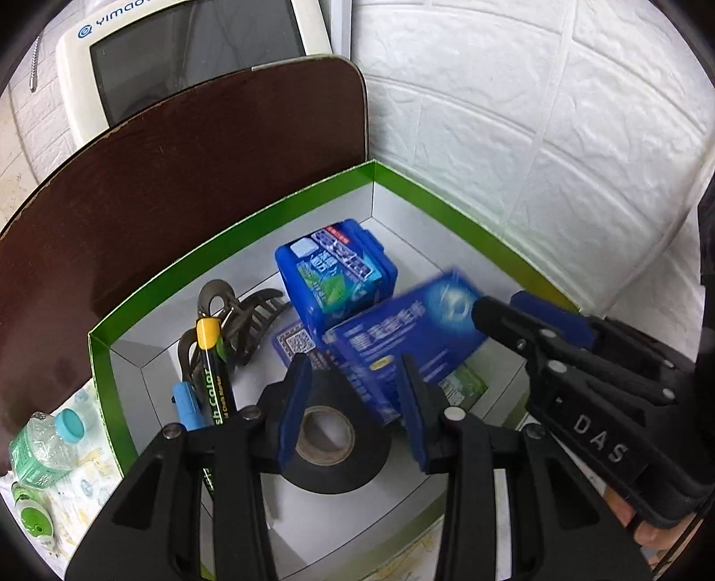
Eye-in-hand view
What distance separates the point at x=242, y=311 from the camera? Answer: 15.7 cm
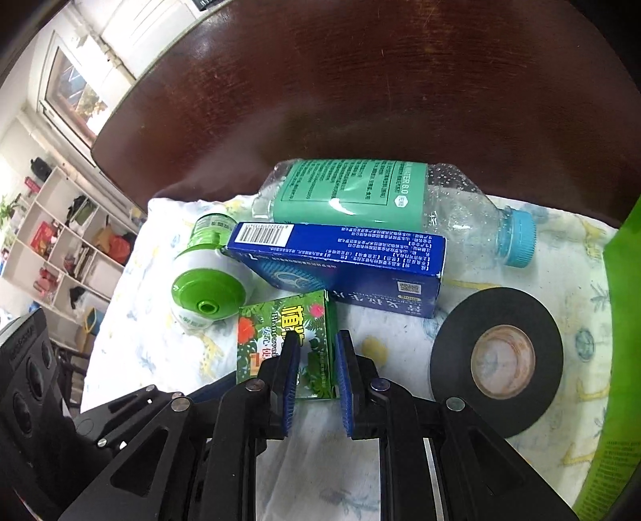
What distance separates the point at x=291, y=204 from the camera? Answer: 11.8 cm
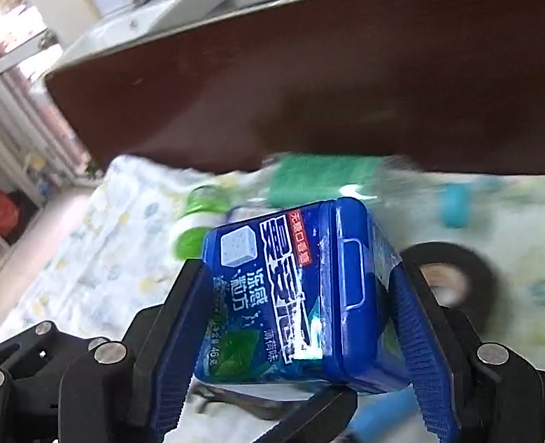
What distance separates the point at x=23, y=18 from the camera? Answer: 153.7 cm
